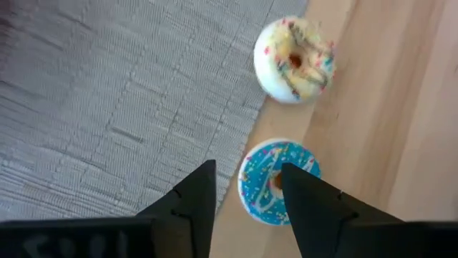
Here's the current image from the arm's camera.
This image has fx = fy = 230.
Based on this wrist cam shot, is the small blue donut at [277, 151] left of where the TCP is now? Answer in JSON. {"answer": false}
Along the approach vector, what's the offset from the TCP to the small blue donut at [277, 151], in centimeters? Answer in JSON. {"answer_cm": 2.7}
